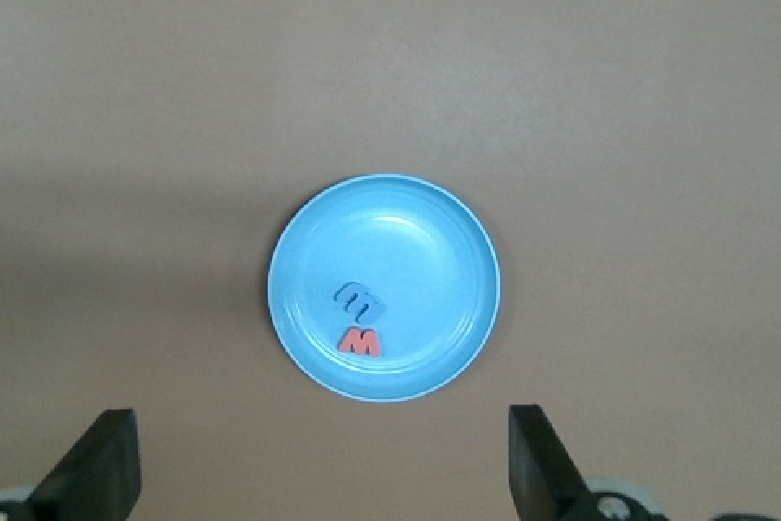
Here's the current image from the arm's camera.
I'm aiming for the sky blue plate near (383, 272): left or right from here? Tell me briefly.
Hmm, right.

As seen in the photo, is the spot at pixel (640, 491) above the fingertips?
No.

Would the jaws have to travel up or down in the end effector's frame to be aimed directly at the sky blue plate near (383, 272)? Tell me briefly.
It's down.

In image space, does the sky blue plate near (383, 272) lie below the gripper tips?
No.

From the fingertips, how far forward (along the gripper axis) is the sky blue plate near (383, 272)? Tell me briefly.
The sky blue plate near (383, 272) is 15.1 inches ahead.

